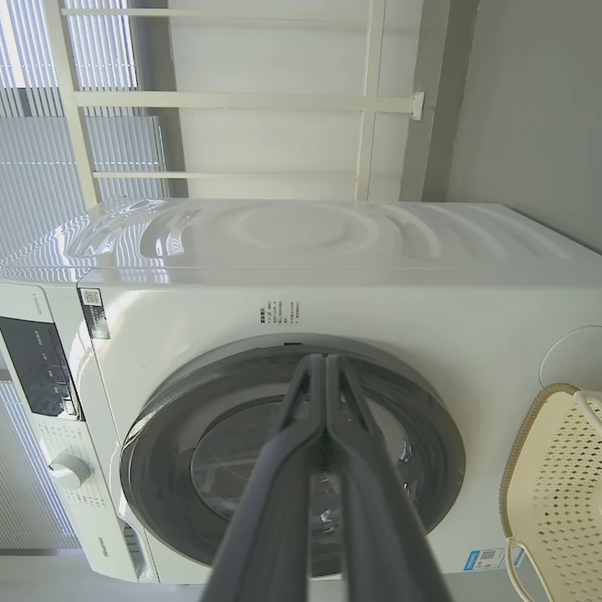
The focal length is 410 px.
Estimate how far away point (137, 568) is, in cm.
70.6
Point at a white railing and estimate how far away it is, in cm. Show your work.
Pixel: (76, 99)
Edge pixels: (61, 103), (423, 96)
Size in pixels = √((423 - 61)² + (103 - 96)²) = 362 px
Actual size ≈ 89.3 cm
Depth = focal length × actual size / size in pixels = 410 × 89.3 / 362 = 101.1 cm
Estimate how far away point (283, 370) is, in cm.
45.4
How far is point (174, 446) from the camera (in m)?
0.52
